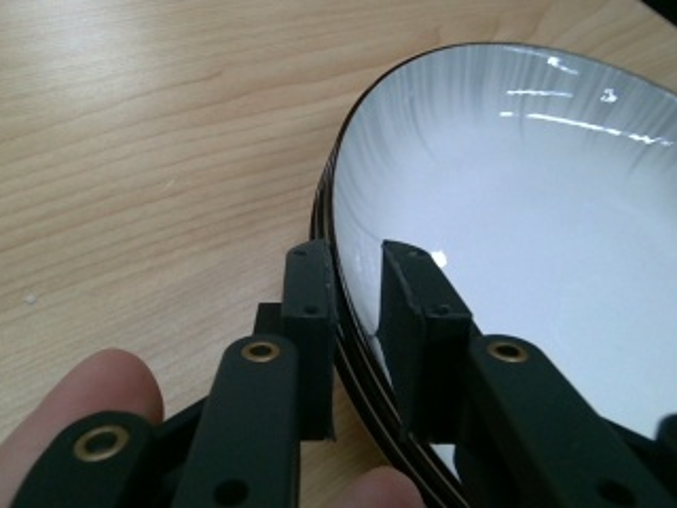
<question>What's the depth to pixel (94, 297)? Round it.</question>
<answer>~14 cm</answer>
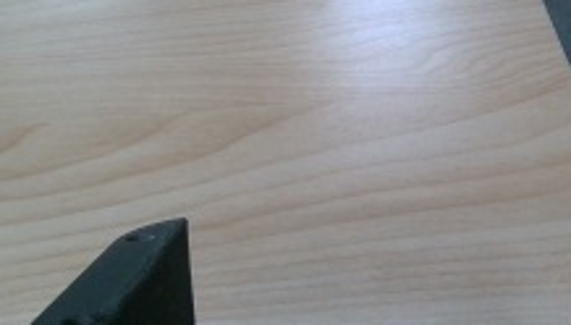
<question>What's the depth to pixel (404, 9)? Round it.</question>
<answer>~24 cm</answer>
